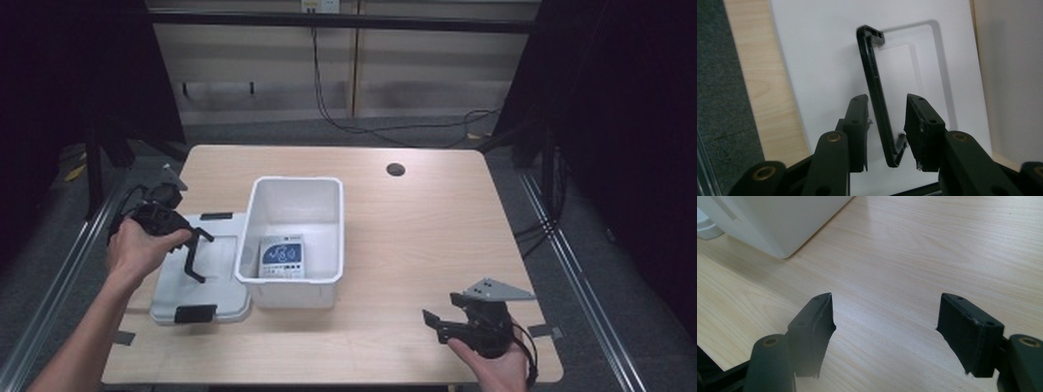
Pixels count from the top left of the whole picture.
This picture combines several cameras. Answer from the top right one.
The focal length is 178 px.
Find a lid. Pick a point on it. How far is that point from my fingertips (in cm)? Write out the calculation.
Where the fingertips would meet: at (885, 110), depth ≈ 11.4 cm
Lid: at (819, 61), depth ≈ 15.6 cm
Ahead = object depth − fingertip depth = 15.6 − 11.4 = 4.2 cm
Right of the fingertips ≈ -5.4 cm
Down from the fingertips ≈ -4.0 cm
Straight-line distance = √(ahead² + right² + down²) = √(4.2² + (-5.4)² + (-4.0)²) = 7.9 cm
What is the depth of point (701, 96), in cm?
78.7
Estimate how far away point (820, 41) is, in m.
0.15
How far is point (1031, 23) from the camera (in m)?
0.13
